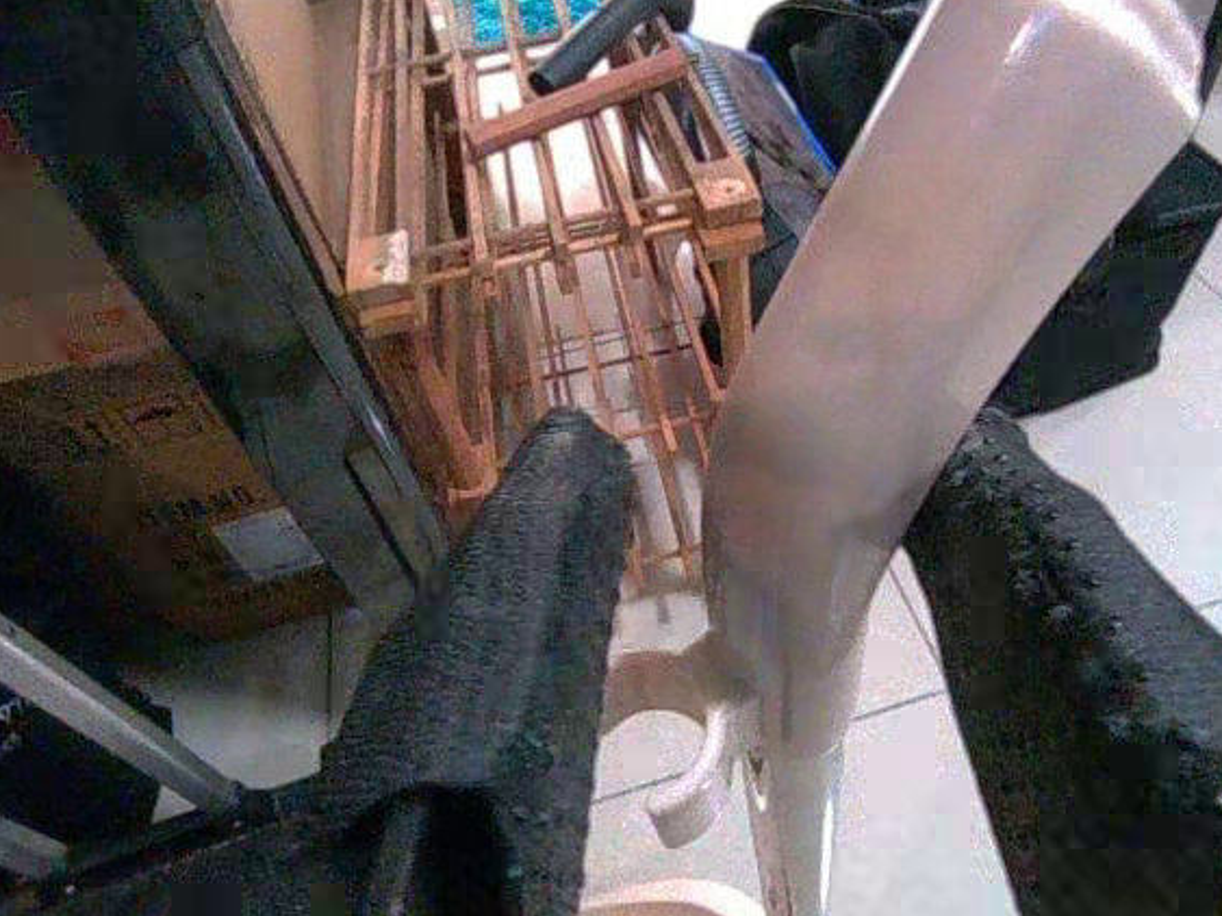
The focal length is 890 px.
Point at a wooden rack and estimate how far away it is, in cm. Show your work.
Location: (545, 244)
Edge pixels: (350, 230), (749, 253)
Span in pixels = √((749 − 350)² + (253 − 230)²) = 400 px
Real span ≈ 24.3 cm
Depth = focal length × real span / span in pixels = 890 × 24.3 / 400 = 54.1 cm
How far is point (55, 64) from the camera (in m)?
0.329
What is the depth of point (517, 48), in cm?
69.9
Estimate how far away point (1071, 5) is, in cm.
6.3
